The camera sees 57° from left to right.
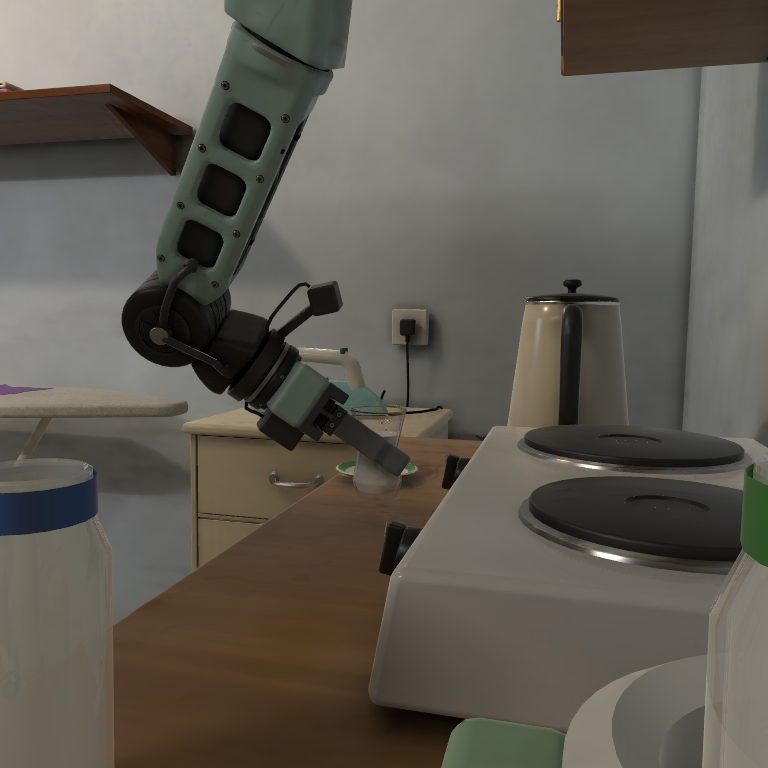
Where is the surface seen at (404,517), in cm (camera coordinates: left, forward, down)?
(-1.9, 66.4, 12.6)

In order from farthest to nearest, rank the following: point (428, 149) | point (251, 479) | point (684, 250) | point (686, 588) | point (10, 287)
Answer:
1. point (10, 287)
2. point (428, 149)
3. point (684, 250)
4. point (251, 479)
5. point (686, 588)

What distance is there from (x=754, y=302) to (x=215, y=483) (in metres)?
0.99

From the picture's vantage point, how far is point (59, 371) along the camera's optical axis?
1.95 meters

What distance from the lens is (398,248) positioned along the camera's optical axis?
5.539 feet

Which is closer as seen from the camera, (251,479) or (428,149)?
(251,479)

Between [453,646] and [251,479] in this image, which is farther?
[251,479]

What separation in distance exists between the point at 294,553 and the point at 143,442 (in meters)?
1.47

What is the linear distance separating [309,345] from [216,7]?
873 millimetres

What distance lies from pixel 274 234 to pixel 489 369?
634 mm

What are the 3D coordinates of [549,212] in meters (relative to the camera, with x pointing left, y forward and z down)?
(-0.376, 1.595, -0.390)

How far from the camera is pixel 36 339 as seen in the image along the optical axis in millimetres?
1964

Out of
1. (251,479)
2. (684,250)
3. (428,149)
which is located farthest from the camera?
(428,149)

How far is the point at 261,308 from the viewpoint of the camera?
1.79 m

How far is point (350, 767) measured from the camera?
11.48 inches

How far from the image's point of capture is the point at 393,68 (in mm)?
1655

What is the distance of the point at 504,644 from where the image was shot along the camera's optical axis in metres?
0.30

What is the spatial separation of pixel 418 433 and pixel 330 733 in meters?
0.98

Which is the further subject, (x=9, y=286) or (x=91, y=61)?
(x=9, y=286)

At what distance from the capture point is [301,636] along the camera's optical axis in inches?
16.20

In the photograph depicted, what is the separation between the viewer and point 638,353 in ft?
5.16

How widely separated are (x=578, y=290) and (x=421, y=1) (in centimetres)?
76.2

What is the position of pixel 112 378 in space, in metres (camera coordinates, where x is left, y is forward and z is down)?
(0.740, 1.914, -0.015)
